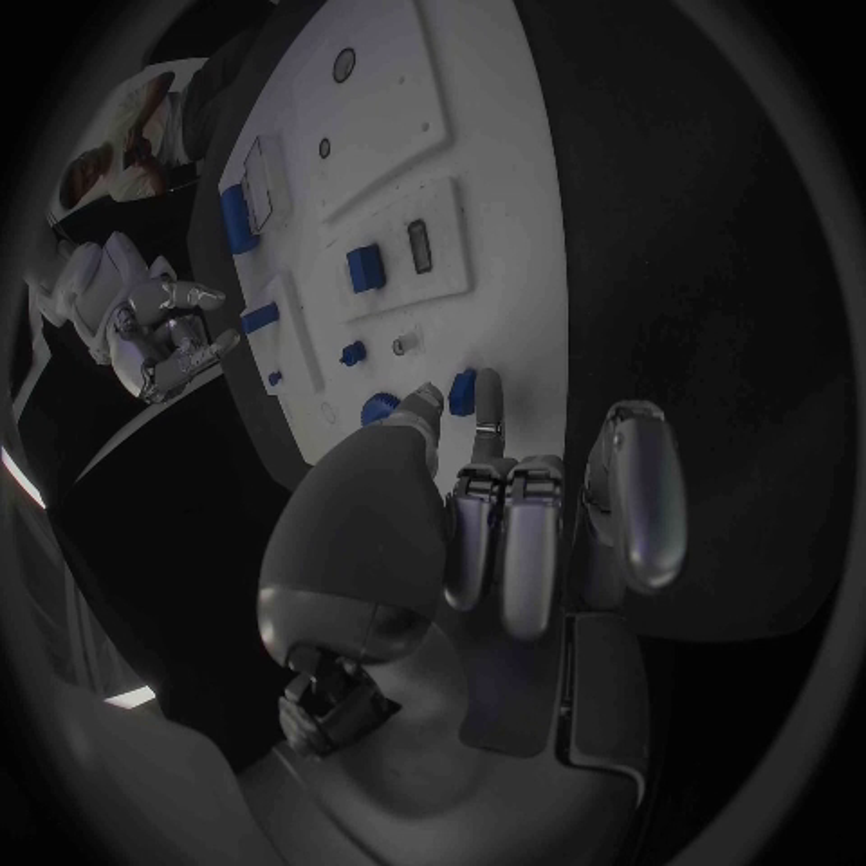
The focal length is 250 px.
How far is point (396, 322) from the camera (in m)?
0.17
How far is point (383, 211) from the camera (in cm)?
12.4
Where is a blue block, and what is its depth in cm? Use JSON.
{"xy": [365, 262], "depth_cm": 13.1}
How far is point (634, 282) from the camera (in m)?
0.09
